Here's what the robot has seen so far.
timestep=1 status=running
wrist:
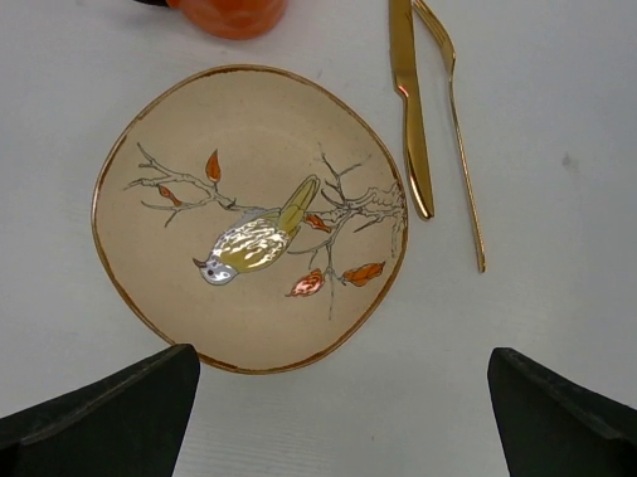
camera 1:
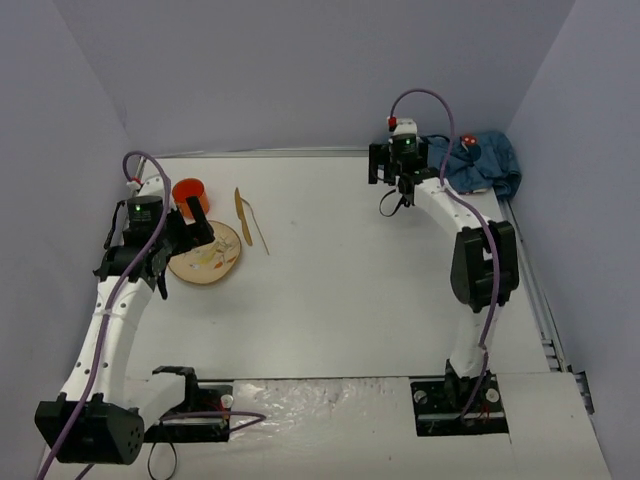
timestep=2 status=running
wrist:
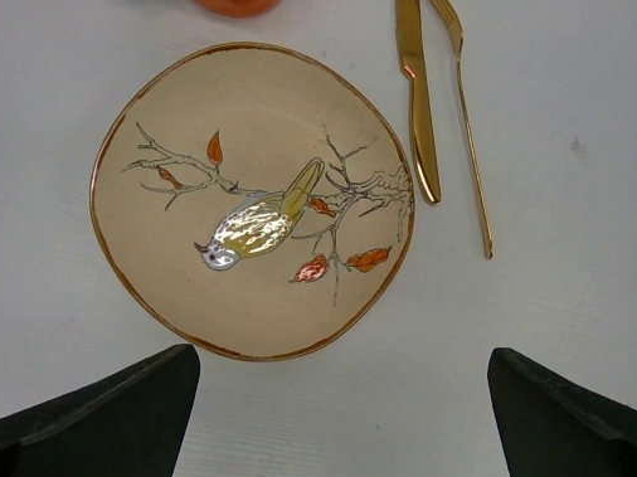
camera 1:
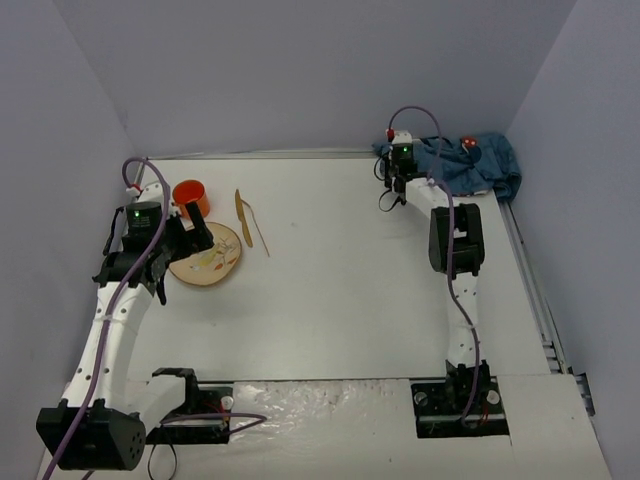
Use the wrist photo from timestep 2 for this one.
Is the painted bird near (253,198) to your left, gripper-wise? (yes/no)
yes
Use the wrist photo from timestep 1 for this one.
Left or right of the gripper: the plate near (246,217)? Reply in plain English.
To grasp the plate near (246,217), the jaws have to slide left.
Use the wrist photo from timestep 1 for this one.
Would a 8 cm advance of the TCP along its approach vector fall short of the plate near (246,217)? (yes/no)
yes
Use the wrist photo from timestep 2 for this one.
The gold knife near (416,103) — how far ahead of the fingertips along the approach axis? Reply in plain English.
The forward distance from the fingertips along the approach axis to the gold knife near (416,103) is 25.9 cm.
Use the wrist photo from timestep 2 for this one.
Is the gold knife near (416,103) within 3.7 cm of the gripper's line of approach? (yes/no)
no
